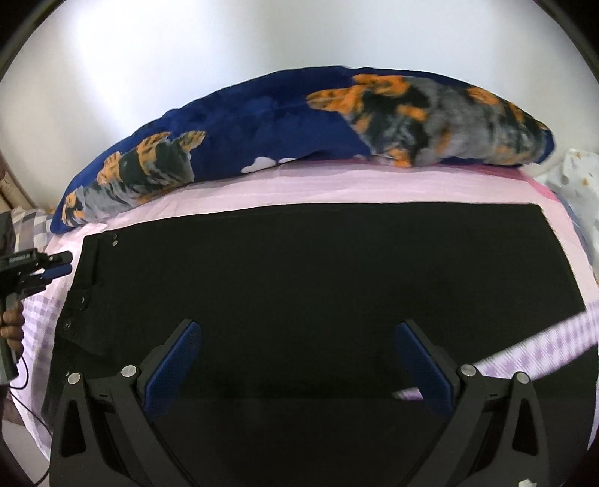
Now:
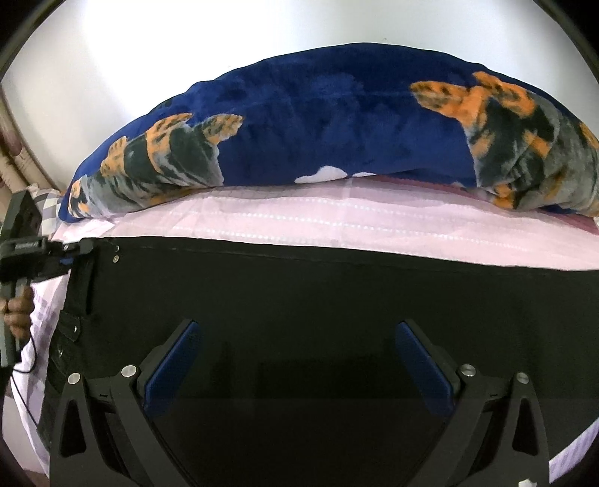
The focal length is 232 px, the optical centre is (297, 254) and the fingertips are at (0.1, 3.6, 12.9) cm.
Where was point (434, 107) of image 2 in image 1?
[321, 107]
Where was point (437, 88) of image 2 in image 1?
[325, 94]
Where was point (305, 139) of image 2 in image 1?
[243, 142]
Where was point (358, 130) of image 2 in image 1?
[275, 131]
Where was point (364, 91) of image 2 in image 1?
[278, 106]
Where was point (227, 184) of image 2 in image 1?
[196, 180]
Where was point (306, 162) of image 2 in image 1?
[246, 156]
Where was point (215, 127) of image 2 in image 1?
[187, 139]
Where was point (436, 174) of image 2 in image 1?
[338, 152]
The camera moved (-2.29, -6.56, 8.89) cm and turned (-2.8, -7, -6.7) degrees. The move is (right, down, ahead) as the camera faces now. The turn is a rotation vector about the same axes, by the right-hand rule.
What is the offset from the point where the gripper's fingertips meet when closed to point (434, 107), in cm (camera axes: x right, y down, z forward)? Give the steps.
In image 1: (321, 107)
Lens distortion: too large to triangulate
Estimated depth ≈ 11.8 cm
Right of the camera ≈ 9.6 cm
Down from the camera ≈ -10.3 cm
Offset = (right, down, depth) - fingertips = (9.6, -10.3, 11.8) - (0.1, 3.6, 12.9) = (9.5, -13.9, -1.1) cm
Is that point where the fingertips would close? no
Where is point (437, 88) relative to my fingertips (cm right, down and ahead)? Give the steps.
In image 1: (325, 94)
Lens distortion: too large to triangulate
Estimated depth ≈ 11.2 cm
Right of the camera ≈ 10.1 cm
Down from the camera ≈ -12.0 cm
Offset = (right, down, depth) - fingertips = (10.1, -12.0, 11.2) - (0.1, 3.6, 12.9) = (10.0, -15.6, -1.7) cm
Is that point where the fingertips would close? no
